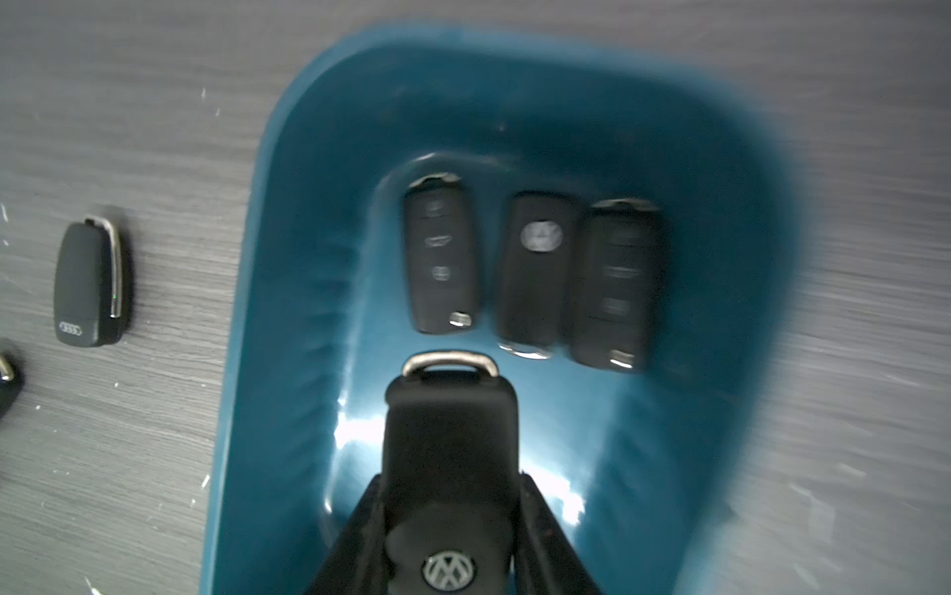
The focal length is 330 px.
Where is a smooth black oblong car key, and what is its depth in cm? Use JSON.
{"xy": [90, 288], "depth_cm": 18.7}
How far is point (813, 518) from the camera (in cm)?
15.0
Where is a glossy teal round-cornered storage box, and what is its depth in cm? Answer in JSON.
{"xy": [289, 482], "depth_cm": 15.4}
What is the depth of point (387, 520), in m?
0.075
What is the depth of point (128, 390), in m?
0.213
